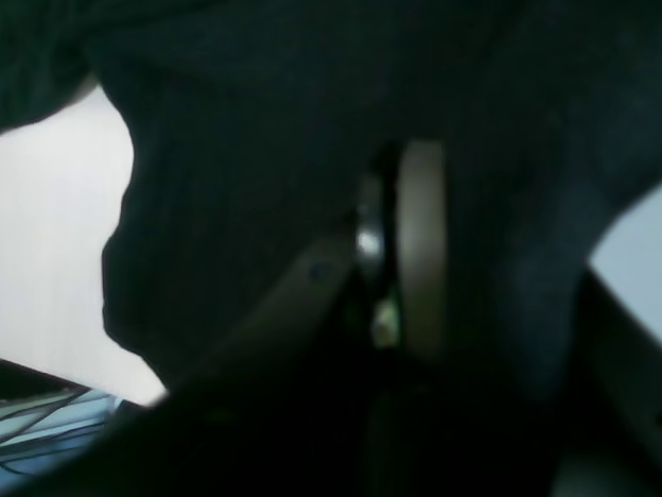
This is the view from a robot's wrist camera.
The segment joining the spot at pixel 238,127 and the black T-shirt at 314,21 has a length of 2 inches.
The segment joining the spot at pixel 633,380 and the spot at pixel 367,134 has a length of 6 inches.
The segment joining the spot at pixel 640,396 and the spot at pixel 463,47 has a length of 6 inches.
The segment joining the spot at pixel 613,32 and the spot at pixel 273,169 has a length of 5 inches.
For the spot at pixel 633,380 versus the spot at pixel 367,134, closer to the camera is the spot at pixel 633,380.
The distance from the camera to the spot at pixel 238,127 is 9 inches.
